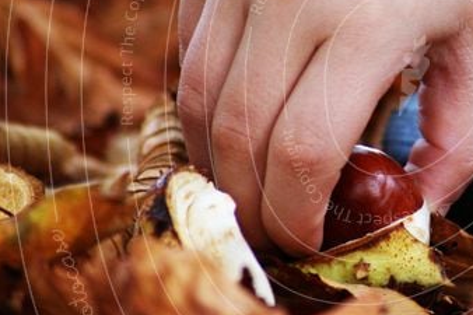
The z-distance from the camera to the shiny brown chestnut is 20.5 inches.
